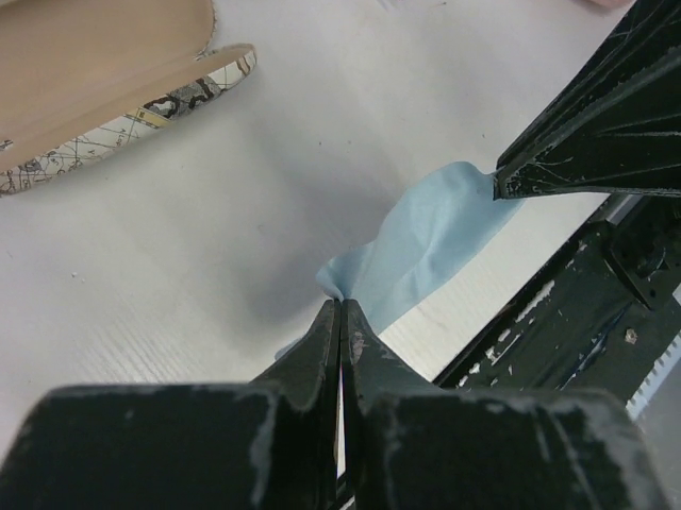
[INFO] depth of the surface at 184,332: 0.24 meters
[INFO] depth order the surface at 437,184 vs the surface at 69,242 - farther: The surface at 69,242
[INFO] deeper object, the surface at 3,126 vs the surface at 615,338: The surface at 615,338
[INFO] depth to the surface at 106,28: 0.24 meters
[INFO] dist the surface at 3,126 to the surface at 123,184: 0.06 meters
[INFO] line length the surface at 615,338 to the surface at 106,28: 0.41 meters
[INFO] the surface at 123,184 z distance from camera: 0.24 meters
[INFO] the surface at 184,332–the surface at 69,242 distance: 0.08 meters
